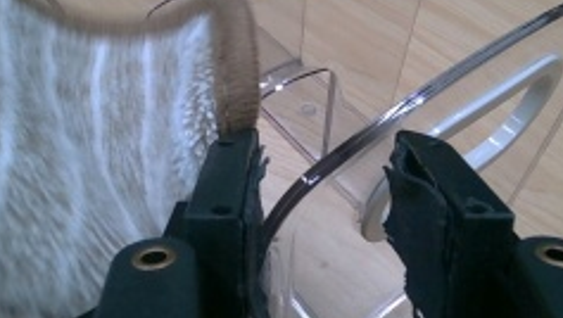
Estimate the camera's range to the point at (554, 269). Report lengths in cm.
6.5 centimetres.
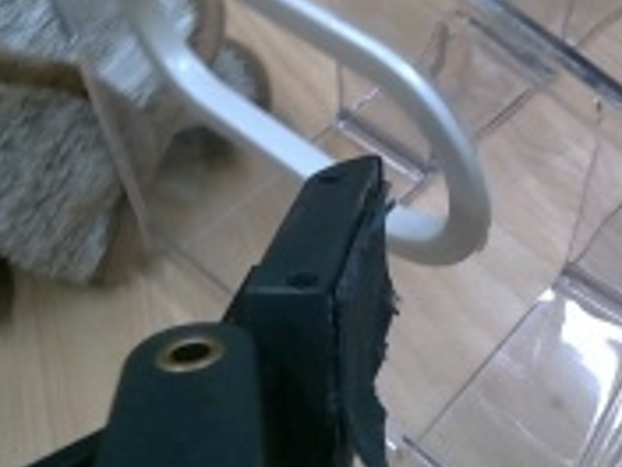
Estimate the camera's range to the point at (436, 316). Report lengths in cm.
22.8 centimetres.
